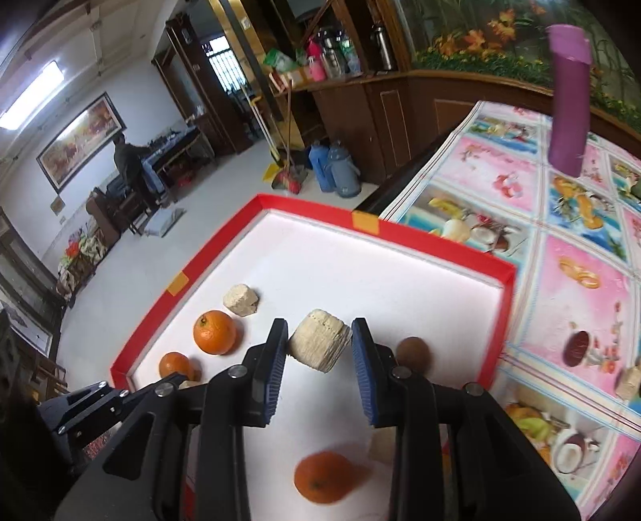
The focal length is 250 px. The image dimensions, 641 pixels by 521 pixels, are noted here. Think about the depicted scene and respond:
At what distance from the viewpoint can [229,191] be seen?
7.916 ft

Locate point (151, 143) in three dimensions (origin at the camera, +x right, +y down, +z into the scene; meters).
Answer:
(-2.991, -2.168, 3.296)

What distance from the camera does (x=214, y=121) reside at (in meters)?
2.954

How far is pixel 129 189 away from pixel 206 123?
1728 mm

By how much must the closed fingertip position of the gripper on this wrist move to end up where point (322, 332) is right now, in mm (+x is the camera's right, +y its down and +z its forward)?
(1, -4, -14)

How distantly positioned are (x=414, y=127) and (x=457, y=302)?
4.551 feet

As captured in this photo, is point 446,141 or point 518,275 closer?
point 518,275

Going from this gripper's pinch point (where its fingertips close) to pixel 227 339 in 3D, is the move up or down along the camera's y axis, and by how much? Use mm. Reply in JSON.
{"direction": "down", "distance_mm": 19}

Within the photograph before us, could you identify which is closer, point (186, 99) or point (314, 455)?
point (314, 455)

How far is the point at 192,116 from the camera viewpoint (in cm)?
332.7

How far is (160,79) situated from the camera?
293.9cm

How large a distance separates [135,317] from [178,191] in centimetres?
231.8

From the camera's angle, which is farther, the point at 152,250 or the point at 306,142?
the point at 152,250

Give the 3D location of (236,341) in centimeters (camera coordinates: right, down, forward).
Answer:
(-6.5, 6.2, 18.5)

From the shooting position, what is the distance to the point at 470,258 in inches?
5.99

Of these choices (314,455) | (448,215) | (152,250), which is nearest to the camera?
(314,455)

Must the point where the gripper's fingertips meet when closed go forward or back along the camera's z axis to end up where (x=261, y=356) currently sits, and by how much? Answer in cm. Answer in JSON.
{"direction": "back", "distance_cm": 4.1}

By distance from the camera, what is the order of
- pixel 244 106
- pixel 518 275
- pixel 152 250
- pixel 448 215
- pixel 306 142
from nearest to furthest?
pixel 518 275 < pixel 448 215 < pixel 306 142 < pixel 152 250 < pixel 244 106

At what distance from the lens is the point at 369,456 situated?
0.108m

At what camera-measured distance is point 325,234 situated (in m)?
0.233

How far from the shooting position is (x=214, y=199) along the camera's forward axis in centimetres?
243.9

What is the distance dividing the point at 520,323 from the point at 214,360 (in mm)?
242

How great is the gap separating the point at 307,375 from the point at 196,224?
94.76 inches

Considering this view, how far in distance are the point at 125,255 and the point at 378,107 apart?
10.697ft

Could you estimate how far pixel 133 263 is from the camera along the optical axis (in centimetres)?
226.0

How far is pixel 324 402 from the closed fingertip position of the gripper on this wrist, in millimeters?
52

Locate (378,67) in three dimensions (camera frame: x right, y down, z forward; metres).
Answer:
(0.356, -1.152, 1.072)
